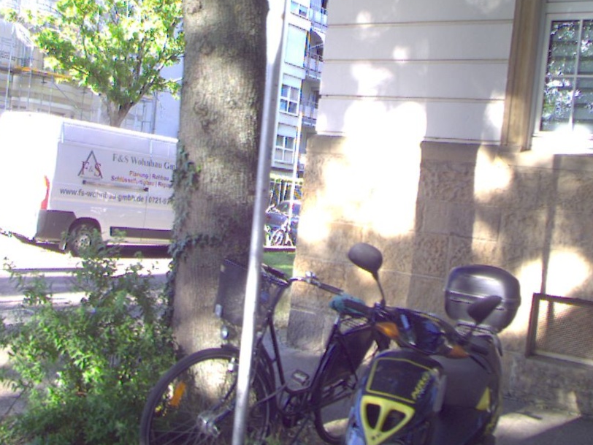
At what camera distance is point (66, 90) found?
3103cm

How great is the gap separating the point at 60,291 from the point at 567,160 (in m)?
6.01

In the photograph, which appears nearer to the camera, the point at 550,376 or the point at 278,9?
the point at 278,9

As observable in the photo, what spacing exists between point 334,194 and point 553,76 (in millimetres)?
2124

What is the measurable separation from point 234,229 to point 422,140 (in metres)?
2.98

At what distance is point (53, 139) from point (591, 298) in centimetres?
958

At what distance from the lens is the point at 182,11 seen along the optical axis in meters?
4.09

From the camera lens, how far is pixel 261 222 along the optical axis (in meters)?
3.94

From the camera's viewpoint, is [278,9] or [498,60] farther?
[498,60]

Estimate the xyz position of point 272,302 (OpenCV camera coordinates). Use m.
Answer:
(-0.12, 0.36, 3.37)

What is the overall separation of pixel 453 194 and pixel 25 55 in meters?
26.1

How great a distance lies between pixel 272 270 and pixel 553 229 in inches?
123

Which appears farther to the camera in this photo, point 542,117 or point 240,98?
point 542,117

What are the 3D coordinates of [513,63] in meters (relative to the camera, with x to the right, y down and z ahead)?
(1.79, -1.28, 6.08)

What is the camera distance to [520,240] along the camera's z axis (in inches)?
236

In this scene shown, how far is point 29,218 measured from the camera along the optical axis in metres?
12.6

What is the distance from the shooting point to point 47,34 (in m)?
25.6

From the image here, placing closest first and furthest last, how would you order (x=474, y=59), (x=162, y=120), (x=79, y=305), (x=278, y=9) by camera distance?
(x=278, y=9) → (x=474, y=59) → (x=79, y=305) → (x=162, y=120)

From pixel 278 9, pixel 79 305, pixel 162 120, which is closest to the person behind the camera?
pixel 278 9

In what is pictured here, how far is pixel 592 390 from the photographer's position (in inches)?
224

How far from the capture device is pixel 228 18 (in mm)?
3951

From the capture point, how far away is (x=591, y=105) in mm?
6103

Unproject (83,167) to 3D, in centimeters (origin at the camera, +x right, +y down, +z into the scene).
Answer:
(-388, -96, 1294)
